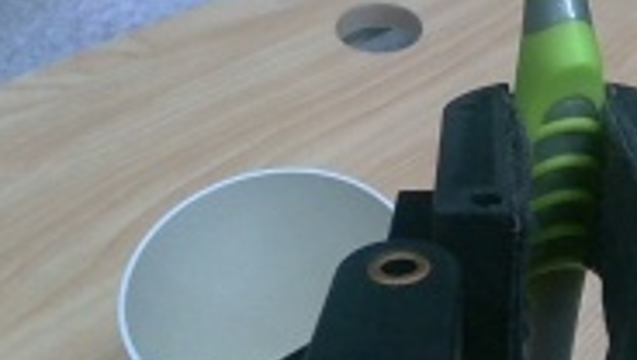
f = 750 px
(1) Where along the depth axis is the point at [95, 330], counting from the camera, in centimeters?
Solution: 30.9cm
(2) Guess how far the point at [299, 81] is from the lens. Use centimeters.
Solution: 40.4cm
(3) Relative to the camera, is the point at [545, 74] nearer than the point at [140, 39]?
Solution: yes
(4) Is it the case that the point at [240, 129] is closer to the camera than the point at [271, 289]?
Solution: no
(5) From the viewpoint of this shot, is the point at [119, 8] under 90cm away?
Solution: no
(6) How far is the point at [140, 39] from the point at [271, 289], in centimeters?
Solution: 23.4cm
